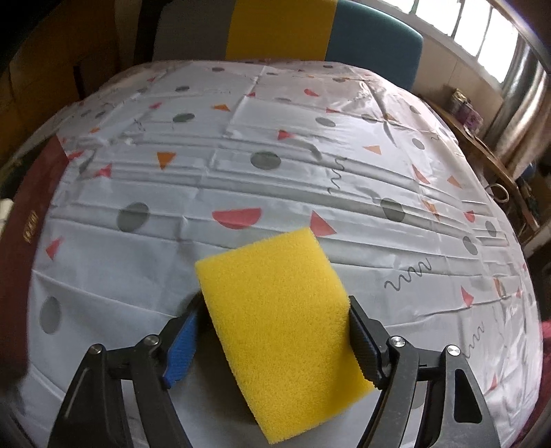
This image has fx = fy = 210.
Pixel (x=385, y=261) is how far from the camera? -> Roughly 15.9 cm.
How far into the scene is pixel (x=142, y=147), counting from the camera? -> Looks like 19.2 cm.
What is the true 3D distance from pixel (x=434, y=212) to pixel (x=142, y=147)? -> Somewhere around 35.7 cm.
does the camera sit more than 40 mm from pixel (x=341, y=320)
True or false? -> true
